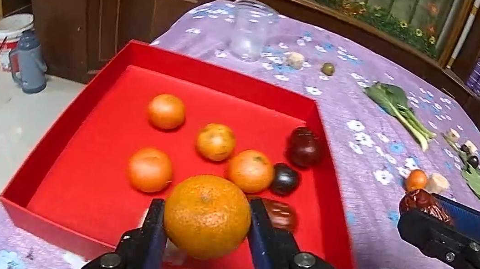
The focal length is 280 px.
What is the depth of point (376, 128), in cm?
37.5
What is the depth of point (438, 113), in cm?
52.5
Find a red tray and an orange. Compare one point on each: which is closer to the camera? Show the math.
Red tray: at (70, 193), depth ≈ 18.4 cm
Orange: at (207, 217), depth ≈ 9.9 cm
Comparison: 9.9 < 18.4
Closer to the camera: orange
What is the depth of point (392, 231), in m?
0.229
